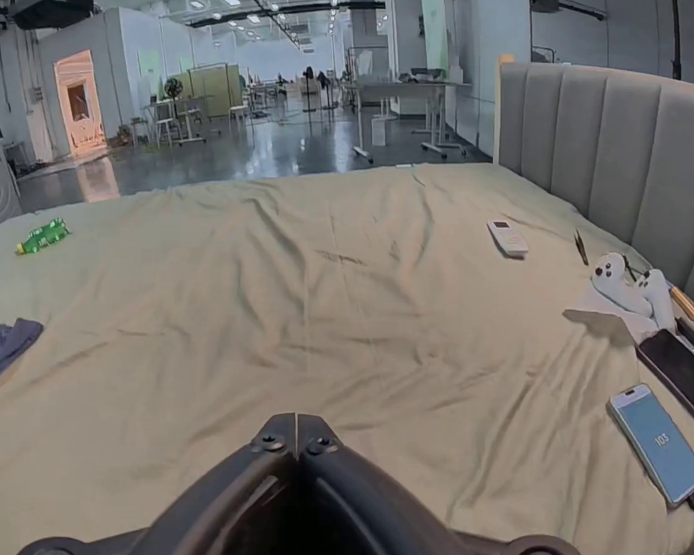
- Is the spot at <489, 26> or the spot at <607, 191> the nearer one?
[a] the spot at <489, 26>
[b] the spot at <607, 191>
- [b] the spot at <607, 191>
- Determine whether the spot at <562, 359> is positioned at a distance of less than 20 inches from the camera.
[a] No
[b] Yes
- [b] Yes
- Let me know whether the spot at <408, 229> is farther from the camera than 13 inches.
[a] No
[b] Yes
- [b] Yes
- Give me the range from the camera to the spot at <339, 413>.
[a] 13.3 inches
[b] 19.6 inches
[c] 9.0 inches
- [a] 13.3 inches
